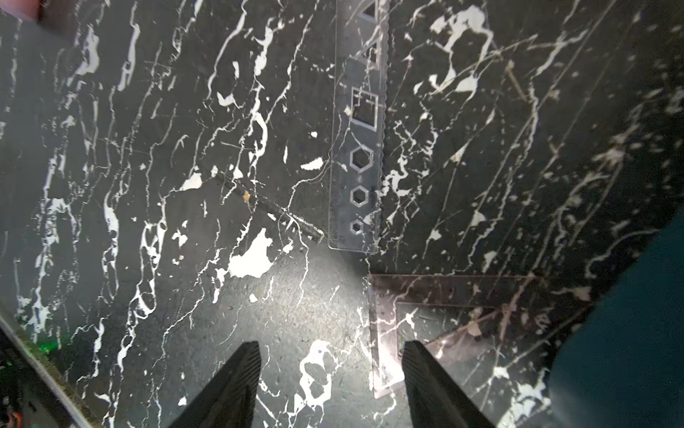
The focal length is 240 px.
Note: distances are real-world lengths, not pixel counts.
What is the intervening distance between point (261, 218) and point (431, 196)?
10.9 centimetres

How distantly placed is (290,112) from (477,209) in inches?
4.87

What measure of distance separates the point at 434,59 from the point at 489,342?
143mm

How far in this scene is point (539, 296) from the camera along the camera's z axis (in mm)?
116

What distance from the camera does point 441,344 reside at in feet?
0.430

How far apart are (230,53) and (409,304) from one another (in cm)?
19.6

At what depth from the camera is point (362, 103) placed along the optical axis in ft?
0.465

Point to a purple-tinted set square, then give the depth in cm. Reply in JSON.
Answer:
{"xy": [444, 287], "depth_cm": 13.0}

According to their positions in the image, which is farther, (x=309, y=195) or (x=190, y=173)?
(x=190, y=173)

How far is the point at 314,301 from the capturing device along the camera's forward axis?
0.507 ft

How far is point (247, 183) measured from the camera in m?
0.168

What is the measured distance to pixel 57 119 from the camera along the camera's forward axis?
0.235 metres

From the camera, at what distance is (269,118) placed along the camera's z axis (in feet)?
0.529

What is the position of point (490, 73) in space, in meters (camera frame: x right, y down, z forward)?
(0.080, -0.068, 0.121)

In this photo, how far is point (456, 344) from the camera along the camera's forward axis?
0.423 ft

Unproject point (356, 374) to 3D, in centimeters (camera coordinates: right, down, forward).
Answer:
(1.5, 9.0, 14.7)

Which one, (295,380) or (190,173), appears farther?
(190,173)
